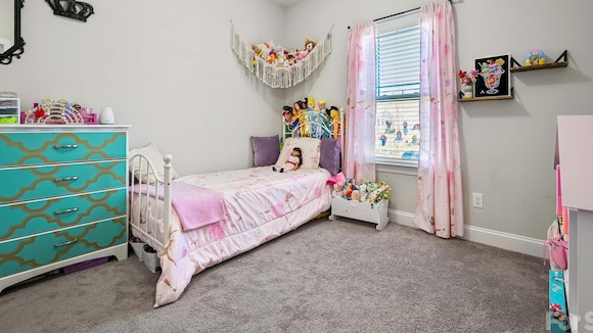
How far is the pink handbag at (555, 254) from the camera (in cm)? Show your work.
Edge pixels: (556, 237), (556, 269)
True size ≈ 14.4 cm
Size in the image = 269 − 237 = 32 px
Focal length ≈ 270 px
Distance = focal length × true size / size in the image = 270 × 14.4 / 32 = 121.5 cm
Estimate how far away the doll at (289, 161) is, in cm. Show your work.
Edge pixels: (274, 171), (300, 148)
True size ≈ 41.1 cm
Size in the image = √((300 − 274)² + (171 − 148)²) = 35 px
Distance = focal length × true size / size in the image = 270 × 41.1 / 35 = 317.1 cm
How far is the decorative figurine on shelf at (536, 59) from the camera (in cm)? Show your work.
Edge pixels: (525, 57), (546, 57)
True size ≈ 15.8 cm
Size in the image = 546 − 525 = 21 px
Distance = focal length × true size / size in the image = 270 × 15.8 / 21 = 203.1 cm
